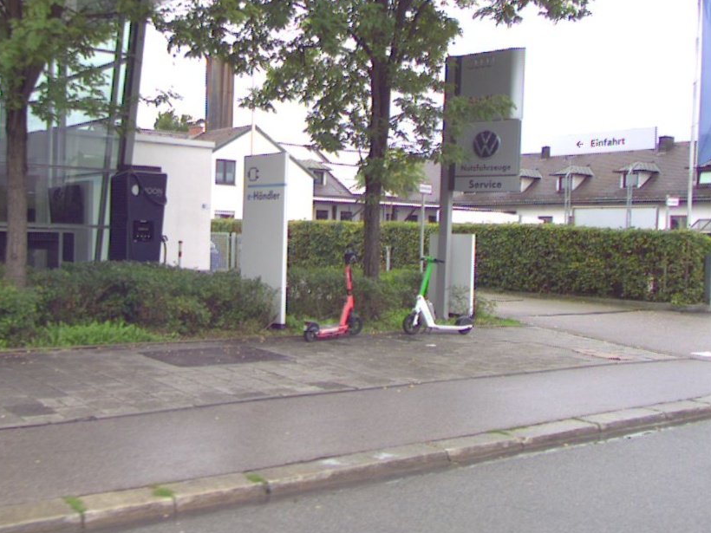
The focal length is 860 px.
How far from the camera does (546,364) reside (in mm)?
11357

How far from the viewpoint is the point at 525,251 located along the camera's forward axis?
2373cm

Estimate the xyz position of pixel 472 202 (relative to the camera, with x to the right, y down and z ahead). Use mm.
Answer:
(9246, -5066, 73391)

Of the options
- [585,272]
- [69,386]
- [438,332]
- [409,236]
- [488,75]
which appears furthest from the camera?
[409,236]

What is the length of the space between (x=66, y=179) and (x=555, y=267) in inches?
486

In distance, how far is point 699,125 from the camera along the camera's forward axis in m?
21.2

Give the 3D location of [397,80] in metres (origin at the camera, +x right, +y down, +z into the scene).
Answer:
(0.62, -2.85, 14.07)

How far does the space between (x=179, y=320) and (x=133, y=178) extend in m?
5.12

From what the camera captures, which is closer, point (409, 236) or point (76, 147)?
point (76, 147)

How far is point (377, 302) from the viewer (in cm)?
1455

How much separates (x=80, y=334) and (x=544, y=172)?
6514 cm

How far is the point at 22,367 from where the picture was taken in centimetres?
839

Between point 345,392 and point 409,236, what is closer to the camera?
point 345,392

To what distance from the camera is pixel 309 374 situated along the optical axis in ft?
30.4

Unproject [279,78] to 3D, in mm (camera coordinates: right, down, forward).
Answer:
(-1500, -3538, 16849)

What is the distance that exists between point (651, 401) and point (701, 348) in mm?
5384

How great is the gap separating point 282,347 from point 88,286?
348cm

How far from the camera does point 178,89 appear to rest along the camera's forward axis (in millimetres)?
10272

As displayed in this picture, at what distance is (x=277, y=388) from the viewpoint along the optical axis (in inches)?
332

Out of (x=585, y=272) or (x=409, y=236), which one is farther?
(x=409, y=236)

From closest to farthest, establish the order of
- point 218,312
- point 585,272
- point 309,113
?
point 218,312
point 309,113
point 585,272

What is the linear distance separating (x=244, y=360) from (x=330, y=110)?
821 centimetres

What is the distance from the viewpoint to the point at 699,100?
21.0 meters
